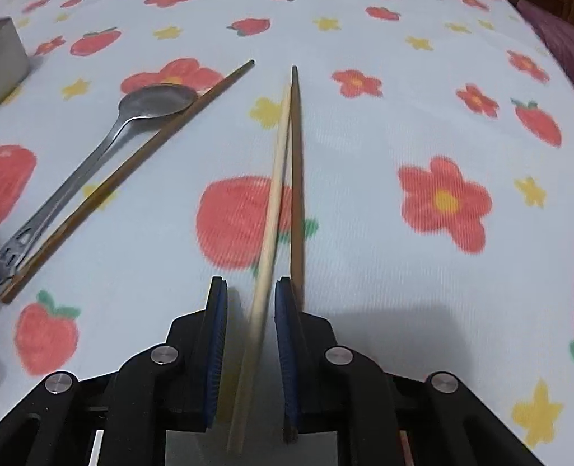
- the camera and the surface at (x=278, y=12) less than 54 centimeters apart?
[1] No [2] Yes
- [2] Yes
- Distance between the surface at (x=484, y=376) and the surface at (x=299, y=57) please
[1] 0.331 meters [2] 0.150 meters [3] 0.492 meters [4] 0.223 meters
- [4] 0.223 meters
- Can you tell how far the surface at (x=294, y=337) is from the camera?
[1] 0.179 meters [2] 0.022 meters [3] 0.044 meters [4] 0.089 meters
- [4] 0.089 meters
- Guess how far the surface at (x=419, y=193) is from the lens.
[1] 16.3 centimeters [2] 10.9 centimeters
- [1] 16.3 centimeters
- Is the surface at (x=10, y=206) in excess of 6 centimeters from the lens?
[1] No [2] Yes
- [2] Yes
